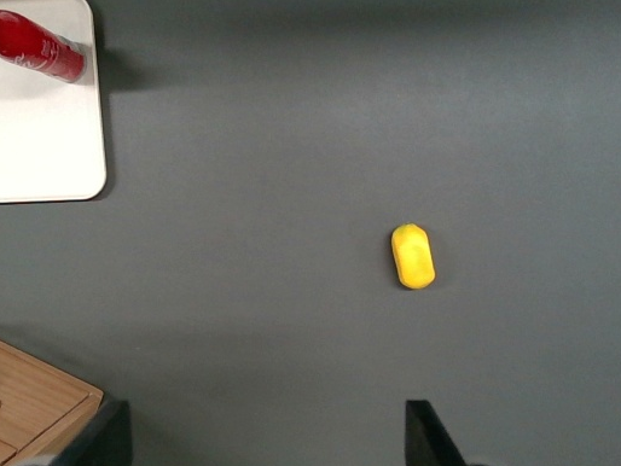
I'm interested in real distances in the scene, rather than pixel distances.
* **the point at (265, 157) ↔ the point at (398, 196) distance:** 7 inches
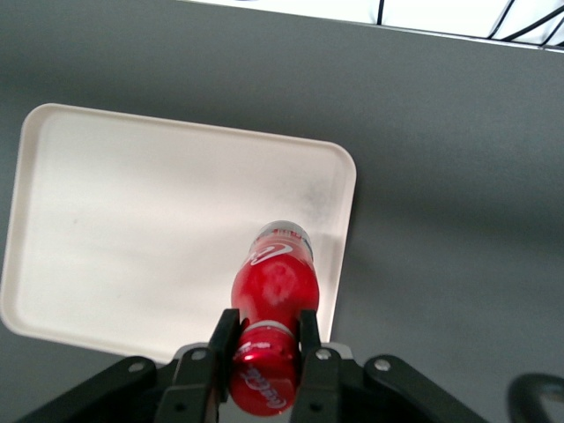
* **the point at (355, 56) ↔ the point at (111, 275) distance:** 14 inches
